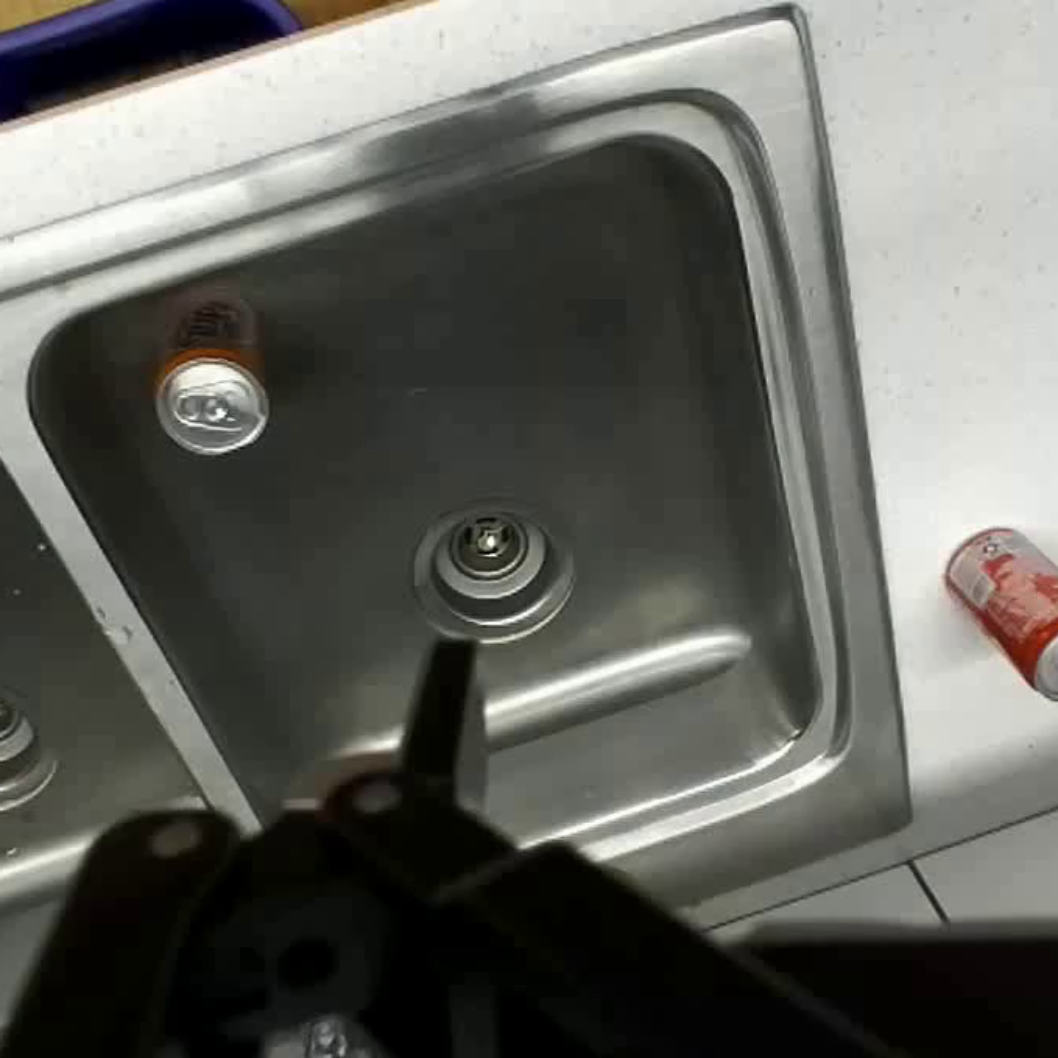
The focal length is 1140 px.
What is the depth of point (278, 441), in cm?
70.6
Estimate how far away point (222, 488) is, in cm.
71.5
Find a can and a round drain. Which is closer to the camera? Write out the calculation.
Can: at (1032, 605), depth ≈ 64.3 cm
Round drain: at (491, 563), depth ≈ 81.3 cm
Compare the depths: 64.3 < 81.3
Closer: can
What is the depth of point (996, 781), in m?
0.801
